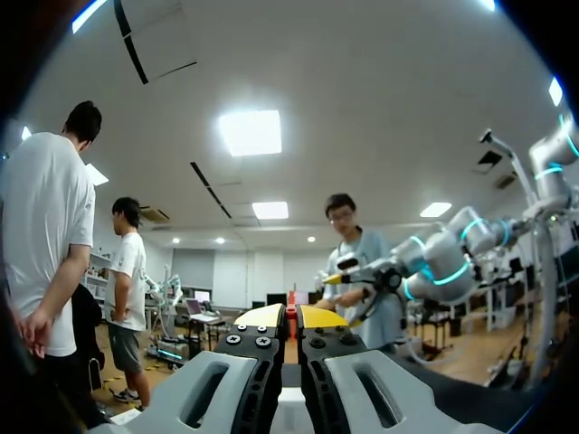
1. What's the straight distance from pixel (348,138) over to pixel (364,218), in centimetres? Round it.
I get 232 centimetres.
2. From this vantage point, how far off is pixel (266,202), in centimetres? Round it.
322 centimetres or so.
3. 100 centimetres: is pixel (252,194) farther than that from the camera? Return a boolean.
True
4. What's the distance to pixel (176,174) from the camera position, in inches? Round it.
Approximately 90 inches.
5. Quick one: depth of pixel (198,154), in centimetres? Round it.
The camera is 201 centimetres from pixel (198,154).
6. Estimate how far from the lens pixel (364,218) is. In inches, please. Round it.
Its depth is about 154 inches.
